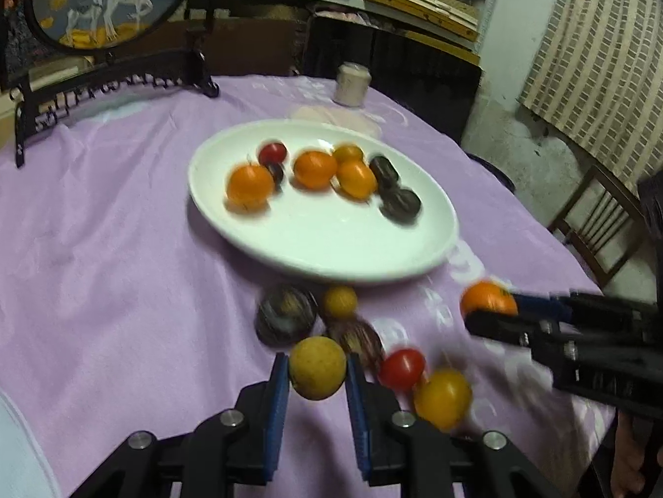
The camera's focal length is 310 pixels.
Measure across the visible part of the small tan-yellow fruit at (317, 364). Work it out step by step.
True size ≈ 2.6 cm
Endpoints: (314, 336), (322, 399)
Apparent size = sqrt((322 - 314)^2 + (399 - 336)^2) = 64 px
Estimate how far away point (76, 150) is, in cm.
28.1
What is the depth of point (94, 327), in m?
0.159
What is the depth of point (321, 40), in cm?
92.6
